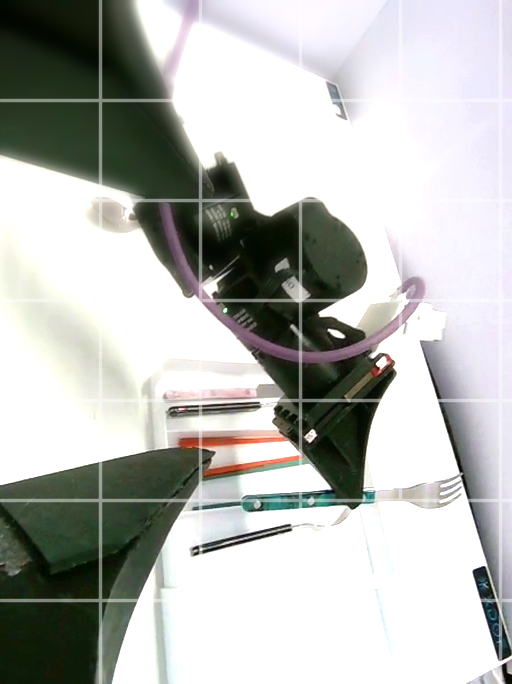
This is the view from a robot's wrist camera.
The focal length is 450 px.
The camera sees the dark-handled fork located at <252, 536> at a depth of 48.0 cm.
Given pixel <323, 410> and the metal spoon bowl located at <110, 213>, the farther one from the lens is the metal spoon bowl located at <110, 213>.
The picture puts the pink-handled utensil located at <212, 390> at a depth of 53.3 cm.
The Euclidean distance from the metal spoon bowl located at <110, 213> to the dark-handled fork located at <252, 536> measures 40.6 cm.
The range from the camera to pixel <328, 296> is 28.8 cm.
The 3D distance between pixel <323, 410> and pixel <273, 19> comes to 90.3 cm.
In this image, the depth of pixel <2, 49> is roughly 7.4 cm.
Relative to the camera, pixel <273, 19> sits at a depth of 90.5 cm.
